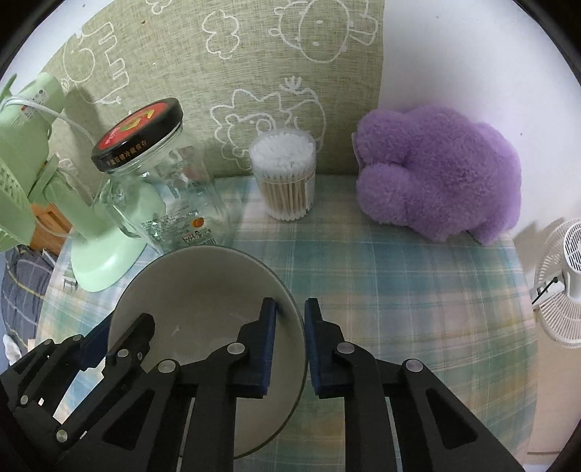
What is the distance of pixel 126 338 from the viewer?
97 mm

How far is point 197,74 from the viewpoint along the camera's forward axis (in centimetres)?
15.8

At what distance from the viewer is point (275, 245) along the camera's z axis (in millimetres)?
207

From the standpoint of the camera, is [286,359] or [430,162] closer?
[286,359]

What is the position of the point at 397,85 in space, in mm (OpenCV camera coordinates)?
(105, -158, 154)

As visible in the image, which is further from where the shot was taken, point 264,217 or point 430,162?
point 264,217

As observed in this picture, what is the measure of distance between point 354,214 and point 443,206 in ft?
0.30

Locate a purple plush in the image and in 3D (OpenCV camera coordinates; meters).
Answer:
[439,171], at (0.130, -0.067, 0.152)

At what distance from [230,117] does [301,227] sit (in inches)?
5.61

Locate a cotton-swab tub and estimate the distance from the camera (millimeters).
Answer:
[284,178], 171 millimeters

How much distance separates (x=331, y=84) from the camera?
16.7cm

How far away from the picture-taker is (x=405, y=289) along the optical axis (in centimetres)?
17.4

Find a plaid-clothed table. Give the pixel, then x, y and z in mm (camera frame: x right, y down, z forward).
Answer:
(399, 283), at (97, 30, 177)

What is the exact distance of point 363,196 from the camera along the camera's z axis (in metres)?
0.19

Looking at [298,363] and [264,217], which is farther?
[264,217]

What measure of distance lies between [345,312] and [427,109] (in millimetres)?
201

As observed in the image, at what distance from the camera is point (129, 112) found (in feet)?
0.59

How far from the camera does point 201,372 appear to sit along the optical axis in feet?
0.22

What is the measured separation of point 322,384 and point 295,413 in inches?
4.00

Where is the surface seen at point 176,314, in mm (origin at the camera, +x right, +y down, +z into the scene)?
(-81, 48, 143)
